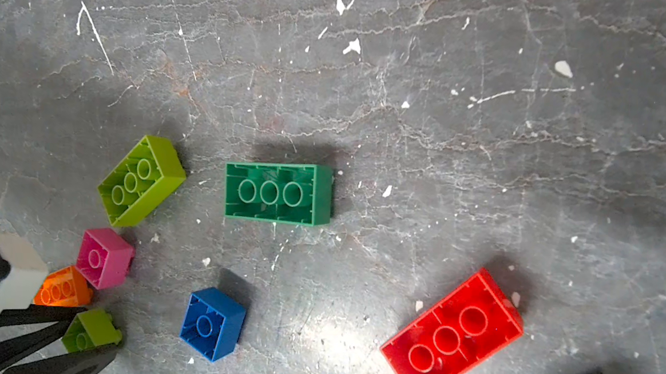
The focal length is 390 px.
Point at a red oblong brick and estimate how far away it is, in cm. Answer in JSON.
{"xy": [451, 335], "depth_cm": 19.3}
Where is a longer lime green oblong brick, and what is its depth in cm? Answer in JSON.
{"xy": [141, 179], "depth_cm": 26.8}
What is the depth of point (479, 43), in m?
0.199
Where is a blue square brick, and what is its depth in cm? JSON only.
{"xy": [211, 323], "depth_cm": 25.1}
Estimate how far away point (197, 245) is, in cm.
28.2
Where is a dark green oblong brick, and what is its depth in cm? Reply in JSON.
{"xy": [279, 191], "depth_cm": 22.4}
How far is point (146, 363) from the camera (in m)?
0.308
